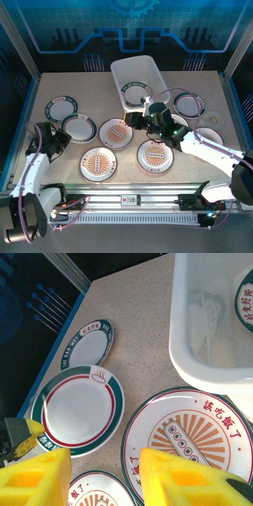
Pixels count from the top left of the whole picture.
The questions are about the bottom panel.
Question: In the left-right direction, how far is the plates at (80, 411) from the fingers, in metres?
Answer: Just about 0.047 m to the left.

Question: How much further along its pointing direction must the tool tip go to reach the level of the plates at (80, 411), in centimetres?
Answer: Close to 28.5 cm.

